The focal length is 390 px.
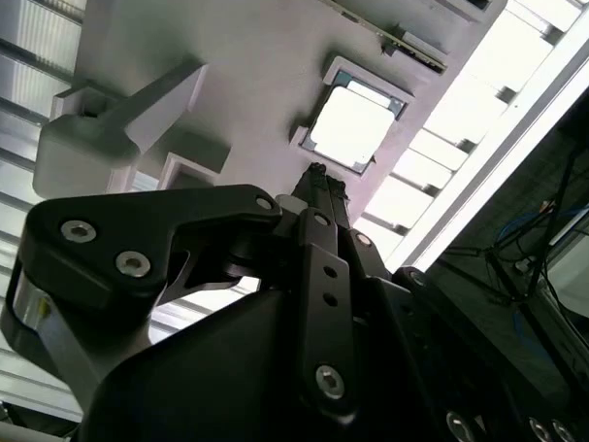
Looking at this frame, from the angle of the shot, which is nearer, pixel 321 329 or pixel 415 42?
pixel 321 329

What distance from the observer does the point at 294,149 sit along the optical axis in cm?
25.5

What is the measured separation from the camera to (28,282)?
72 mm

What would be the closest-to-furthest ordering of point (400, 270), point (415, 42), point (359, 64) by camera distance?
1. point (400, 270)
2. point (415, 42)
3. point (359, 64)

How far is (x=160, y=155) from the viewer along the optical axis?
0.898ft

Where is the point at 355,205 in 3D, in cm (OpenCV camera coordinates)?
(4.6, -1.2, 29.2)

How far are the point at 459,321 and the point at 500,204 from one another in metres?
1.282

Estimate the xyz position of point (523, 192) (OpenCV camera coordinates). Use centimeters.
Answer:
(71.6, -8.8, 120.4)

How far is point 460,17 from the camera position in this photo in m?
0.220

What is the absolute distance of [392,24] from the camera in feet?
0.735

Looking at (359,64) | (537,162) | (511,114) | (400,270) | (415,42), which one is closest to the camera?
(400,270)

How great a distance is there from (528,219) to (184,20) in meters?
1.290

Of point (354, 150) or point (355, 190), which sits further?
point (355, 190)

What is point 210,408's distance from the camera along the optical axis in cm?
5.8

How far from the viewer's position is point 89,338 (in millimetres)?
67

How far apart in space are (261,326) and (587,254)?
1.404 metres

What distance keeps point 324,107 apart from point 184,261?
167 mm

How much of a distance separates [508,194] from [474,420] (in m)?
1.314

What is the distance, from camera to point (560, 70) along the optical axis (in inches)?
9.49

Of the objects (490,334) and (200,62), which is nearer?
(200,62)

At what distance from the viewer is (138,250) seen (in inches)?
2.99

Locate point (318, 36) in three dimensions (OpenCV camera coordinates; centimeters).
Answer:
(1.4, -11.0, 22.9)

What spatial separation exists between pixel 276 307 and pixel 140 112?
10.9cm
